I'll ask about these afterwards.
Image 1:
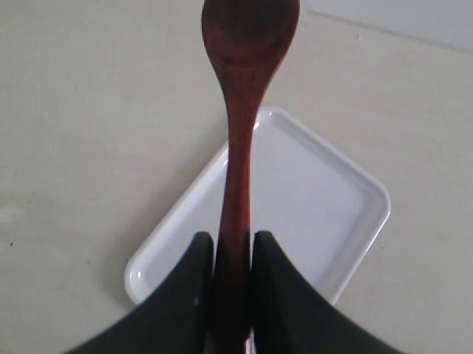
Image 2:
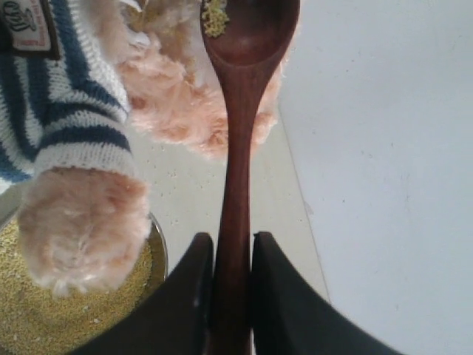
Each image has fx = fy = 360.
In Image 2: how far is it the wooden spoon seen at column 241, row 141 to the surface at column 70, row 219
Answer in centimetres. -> 6.7
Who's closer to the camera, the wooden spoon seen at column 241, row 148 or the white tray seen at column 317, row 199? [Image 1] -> wooden spoon
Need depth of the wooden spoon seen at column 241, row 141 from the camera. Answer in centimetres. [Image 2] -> 11.8
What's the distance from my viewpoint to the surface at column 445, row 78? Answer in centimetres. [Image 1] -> 45.9
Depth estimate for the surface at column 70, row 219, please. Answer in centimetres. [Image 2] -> 12.9
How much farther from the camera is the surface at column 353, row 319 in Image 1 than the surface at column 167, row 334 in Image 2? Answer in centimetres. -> 32.0
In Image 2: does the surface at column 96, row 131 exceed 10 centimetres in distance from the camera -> yes
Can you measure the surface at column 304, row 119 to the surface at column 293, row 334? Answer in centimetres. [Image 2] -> 43.9
